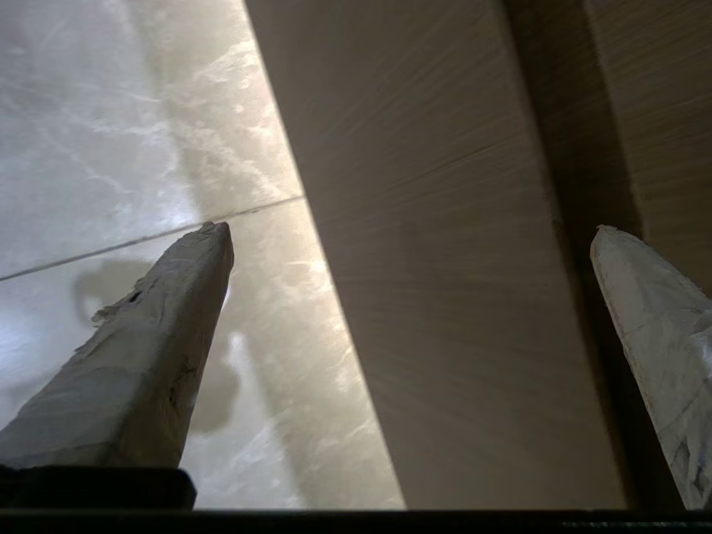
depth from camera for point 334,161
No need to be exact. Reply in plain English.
The distance between the lens and point 334,161 is 32 cm.
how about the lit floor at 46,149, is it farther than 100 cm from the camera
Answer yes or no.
no
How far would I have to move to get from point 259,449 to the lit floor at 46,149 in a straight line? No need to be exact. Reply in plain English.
Between point 259,449 and the lit floor at 46,149, the distance is 40 cm.
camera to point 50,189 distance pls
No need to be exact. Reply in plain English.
Along the camera's viewing axis, point 50,189 is 50 cm out.
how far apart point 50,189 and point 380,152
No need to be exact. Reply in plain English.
The actual distance between point 50,189 and point 380,152 is close to 41 cm.
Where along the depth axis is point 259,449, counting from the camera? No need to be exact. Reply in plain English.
The range from the camera to point 259,449 is 57 cm.
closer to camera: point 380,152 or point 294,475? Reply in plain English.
Looking at point 380,152 and point 294,475, what sits nearer the lens is point 380,152.
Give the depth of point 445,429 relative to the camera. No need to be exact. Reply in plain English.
The camera is separated from point 445,429 by 30 cm.
